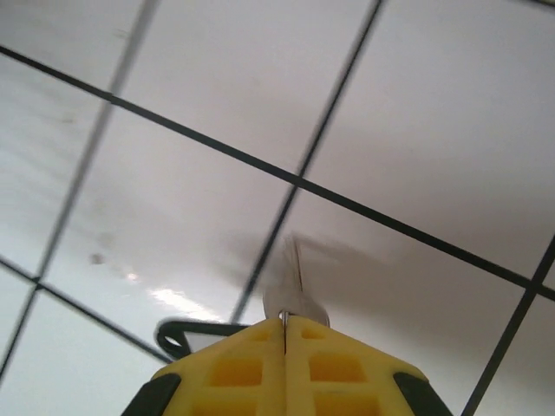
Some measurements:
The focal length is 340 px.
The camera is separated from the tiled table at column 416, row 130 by fourteen centimetres.
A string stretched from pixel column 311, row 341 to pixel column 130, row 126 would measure thirteen centimetres.
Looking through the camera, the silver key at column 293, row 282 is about fifteen centimetres away.
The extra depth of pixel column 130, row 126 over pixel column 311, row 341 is eight centimetres.
